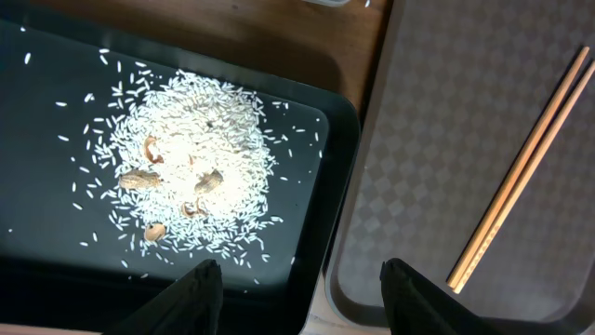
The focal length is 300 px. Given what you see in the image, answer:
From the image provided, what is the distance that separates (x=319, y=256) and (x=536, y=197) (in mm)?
220

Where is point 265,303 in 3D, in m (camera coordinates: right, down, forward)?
(-0.029, 0.113, 0.250)

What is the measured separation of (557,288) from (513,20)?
26.6cm

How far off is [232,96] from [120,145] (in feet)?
0.280

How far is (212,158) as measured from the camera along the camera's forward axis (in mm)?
214

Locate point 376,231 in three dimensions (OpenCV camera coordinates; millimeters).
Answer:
(65, 54, 257)

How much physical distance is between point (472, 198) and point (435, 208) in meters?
0.037

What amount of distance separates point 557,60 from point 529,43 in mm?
33

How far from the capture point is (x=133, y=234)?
0.728 ft

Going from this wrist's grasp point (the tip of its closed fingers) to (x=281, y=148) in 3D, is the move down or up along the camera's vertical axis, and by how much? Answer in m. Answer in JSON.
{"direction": "up", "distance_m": 0.049}

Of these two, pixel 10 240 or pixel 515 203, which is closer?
pixel 10 240

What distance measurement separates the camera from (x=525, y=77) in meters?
0.257

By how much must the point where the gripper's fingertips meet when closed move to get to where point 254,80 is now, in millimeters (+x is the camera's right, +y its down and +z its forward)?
(-29, -91, 103)

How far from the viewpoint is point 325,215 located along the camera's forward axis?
222 mm

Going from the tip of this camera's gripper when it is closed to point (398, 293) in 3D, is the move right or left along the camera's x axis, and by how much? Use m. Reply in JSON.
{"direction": "right", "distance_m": 0.028}

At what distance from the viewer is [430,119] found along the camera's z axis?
24.8 cm

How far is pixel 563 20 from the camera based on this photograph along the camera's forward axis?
254 mm

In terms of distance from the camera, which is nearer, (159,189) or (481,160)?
(159,189)

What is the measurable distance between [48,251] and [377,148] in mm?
256

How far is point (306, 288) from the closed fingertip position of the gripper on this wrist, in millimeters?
145

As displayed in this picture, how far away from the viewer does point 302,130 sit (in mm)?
231

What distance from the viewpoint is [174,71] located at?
8.14 inches

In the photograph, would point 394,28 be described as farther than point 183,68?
Yes

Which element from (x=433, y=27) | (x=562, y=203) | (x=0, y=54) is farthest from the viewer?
(x=562, y=203)

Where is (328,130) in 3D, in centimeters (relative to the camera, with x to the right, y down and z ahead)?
(2.2, -2.9, 23.4)

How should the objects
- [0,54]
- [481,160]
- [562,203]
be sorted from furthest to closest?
[562,203] → [481,160] → [0,54]

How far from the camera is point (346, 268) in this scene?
0.258 meters
